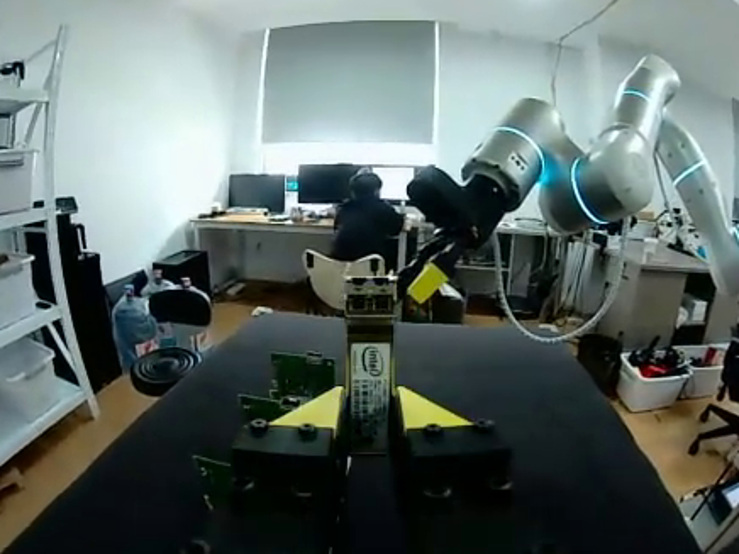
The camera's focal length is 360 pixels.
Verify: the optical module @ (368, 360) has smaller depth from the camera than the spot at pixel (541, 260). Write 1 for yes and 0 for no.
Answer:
1
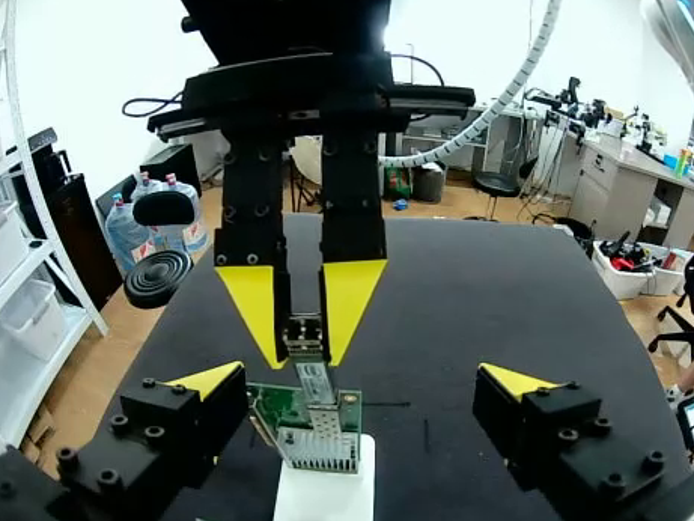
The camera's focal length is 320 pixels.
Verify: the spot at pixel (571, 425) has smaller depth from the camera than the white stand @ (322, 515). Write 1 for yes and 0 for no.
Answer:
1
